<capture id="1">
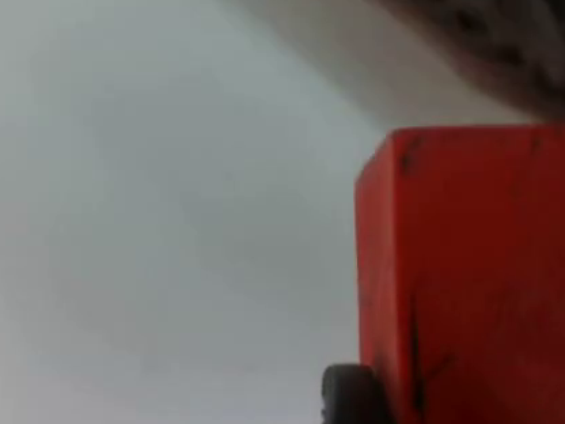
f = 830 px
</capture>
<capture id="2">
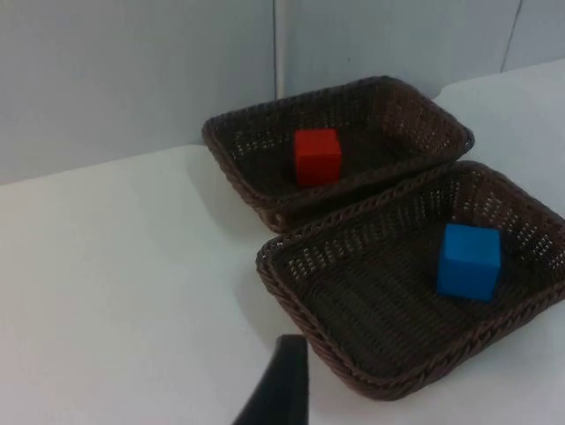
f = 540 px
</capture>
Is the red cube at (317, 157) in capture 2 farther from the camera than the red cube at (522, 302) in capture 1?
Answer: Yes.
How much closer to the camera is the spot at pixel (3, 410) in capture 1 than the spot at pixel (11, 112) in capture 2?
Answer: 359 mm.
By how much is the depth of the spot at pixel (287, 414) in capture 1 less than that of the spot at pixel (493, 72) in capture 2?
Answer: 632 mm.
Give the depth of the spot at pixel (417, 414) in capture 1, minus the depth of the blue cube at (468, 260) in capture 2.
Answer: -398 mm.
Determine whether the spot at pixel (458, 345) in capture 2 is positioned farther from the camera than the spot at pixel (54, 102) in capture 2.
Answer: No.
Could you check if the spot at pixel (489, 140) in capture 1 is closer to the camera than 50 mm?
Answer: No.
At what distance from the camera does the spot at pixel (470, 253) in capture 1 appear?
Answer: 103 mm.
